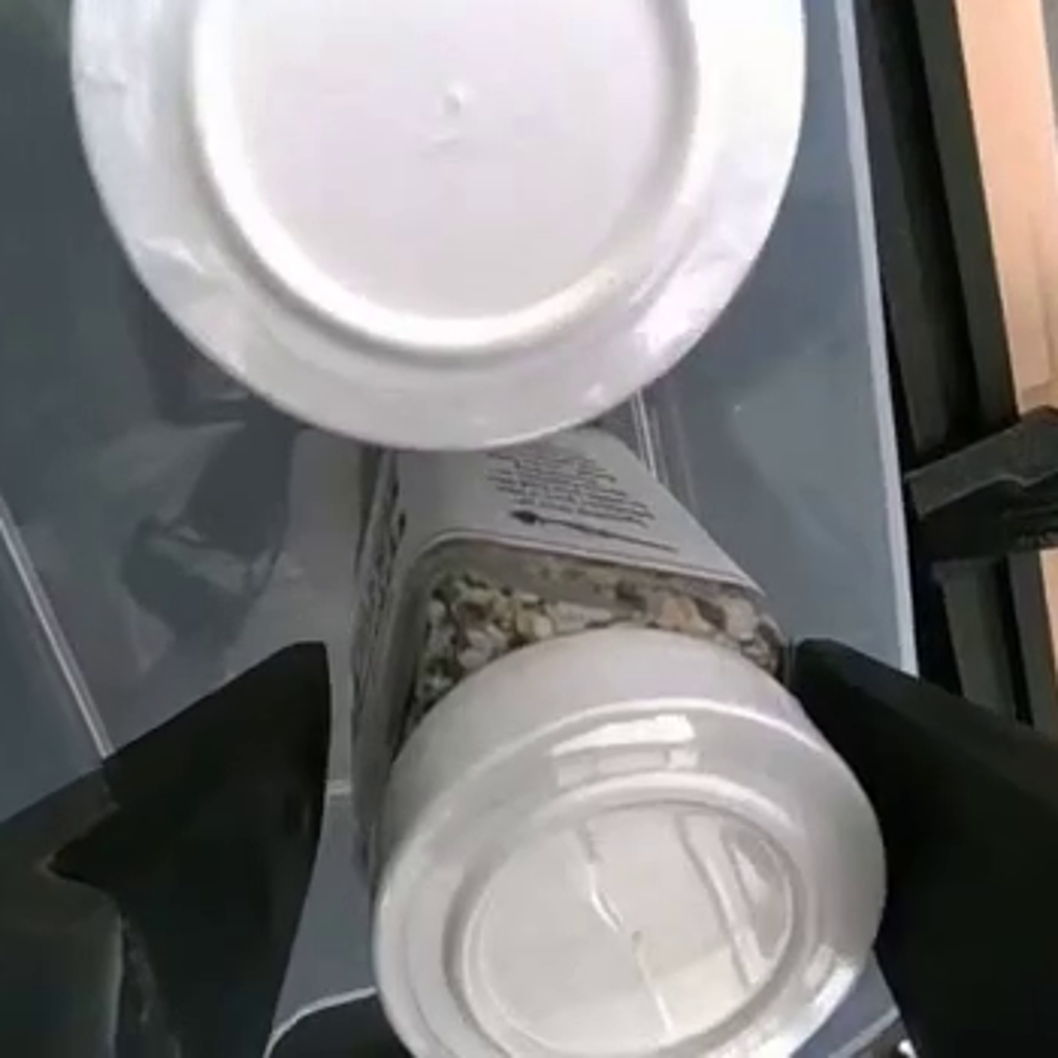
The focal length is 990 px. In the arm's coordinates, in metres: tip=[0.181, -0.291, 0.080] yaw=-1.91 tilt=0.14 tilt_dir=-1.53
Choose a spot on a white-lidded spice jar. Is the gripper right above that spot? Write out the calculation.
White-lidded spice jar: at (624, 841)
Spot straight below the gripper: (578, 695)
Error right in the picture ≈ -0.004 m
Error up in the picture ≈ 0.006 m, after correcting for the viewing angle (in raw pixels, the point is below the landing spot)
Picture right, in the arm's axes = (cos(yaw), sin(yaw)) = (cos(-1.91), sin(-1.91)) = (-0.333, -0.943)
Picture up, in the arm's axes = (-sin(yaw), cos(yaw)) = (0.943, -0.333)
Move = error right · picture right + error up · picture up = -0.004 · (-0.333, -0.943) + 0.006 · (0.943, -0.333) = (0.007, 0.002) m
Goal = tip + move = (0.181, -0.291) + (0.007, 0.002) = (0.188, -0.289) m
Distance to move = √(0.007² + 0.002²) = 0.007 m
Lined up (within 0.02 m)? 0.007 < 0.02, so yes
